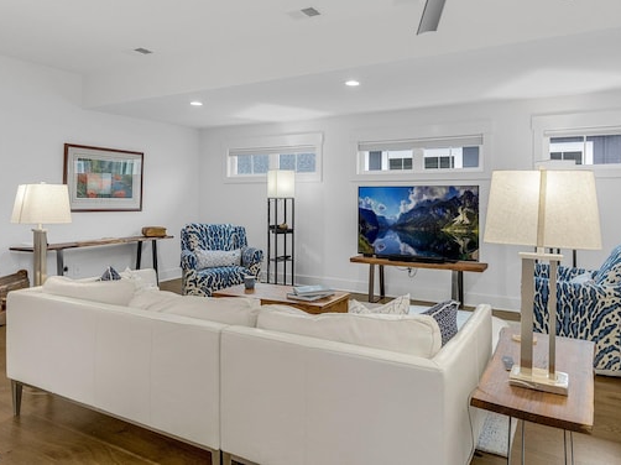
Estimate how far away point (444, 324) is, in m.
1.902
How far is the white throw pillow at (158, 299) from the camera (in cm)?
220.5
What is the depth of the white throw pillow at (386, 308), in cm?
199.8
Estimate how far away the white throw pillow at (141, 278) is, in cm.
325.5
